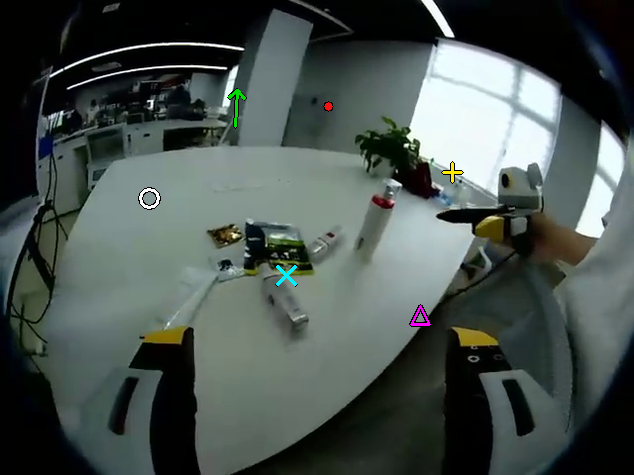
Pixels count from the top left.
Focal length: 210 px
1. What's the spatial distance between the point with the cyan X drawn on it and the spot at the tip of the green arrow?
Approx. 3.15 m.
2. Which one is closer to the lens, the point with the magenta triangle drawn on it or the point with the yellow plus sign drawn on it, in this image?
The point with the magenta triangle drawn on it.
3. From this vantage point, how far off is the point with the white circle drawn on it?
Approx. 0.42 m.
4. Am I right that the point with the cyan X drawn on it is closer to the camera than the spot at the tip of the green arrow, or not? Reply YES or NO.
YES.
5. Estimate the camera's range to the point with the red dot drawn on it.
Approx. 2.91 m.
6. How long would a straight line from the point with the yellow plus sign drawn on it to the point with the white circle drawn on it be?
Approx. 2.66 m.
